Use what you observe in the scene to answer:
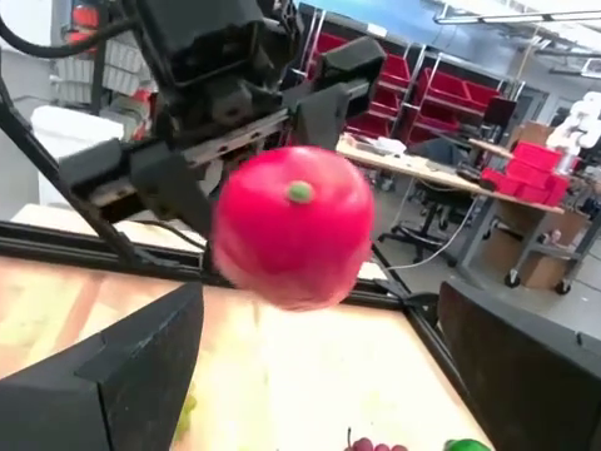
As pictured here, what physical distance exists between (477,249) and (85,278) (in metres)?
3.739

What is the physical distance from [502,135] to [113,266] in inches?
183.18

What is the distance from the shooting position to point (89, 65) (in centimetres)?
222.0

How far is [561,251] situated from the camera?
3365mm

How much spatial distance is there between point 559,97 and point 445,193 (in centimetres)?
282.7

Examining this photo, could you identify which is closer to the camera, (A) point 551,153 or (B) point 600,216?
(A) point 551,153

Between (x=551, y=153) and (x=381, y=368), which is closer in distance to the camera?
(x=381, y=368)

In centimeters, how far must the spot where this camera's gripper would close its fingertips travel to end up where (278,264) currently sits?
2.0

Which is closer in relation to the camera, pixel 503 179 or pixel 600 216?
pixel 503 179

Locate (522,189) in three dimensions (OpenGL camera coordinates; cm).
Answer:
(153.7, 24.7, -286.9)

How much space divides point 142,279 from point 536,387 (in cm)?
63.1

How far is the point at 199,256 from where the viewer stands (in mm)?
706

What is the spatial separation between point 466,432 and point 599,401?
57.0 centimetres

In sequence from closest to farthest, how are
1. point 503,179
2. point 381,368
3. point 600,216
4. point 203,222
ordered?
point 203,222, point 381,368, point 503,179, point 600,216

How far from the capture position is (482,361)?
0.288ft

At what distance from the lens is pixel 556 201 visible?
2.948m

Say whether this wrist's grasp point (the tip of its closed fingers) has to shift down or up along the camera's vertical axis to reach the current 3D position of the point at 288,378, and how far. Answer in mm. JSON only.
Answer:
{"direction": "down", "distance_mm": 184}

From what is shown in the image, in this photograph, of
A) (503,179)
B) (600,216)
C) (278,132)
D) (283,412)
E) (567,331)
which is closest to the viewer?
(567,331)

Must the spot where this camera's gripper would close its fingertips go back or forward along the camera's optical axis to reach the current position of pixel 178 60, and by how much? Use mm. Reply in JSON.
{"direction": "forward", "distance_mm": 60}

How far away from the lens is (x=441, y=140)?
3.367 meters

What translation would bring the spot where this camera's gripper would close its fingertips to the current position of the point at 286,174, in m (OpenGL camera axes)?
(-0.010, 0.034, -0.010)

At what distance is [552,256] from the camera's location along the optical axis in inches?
132.59

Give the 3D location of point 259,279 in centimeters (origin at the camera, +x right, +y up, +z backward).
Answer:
(-1.3, -1.8, -13.2)

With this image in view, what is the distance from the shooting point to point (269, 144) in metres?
0.231

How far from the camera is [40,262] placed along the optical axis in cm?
59.0

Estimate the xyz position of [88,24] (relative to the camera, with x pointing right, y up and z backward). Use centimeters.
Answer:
(-116.0, 109.7, -213.8)

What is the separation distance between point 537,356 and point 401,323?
2.317ft
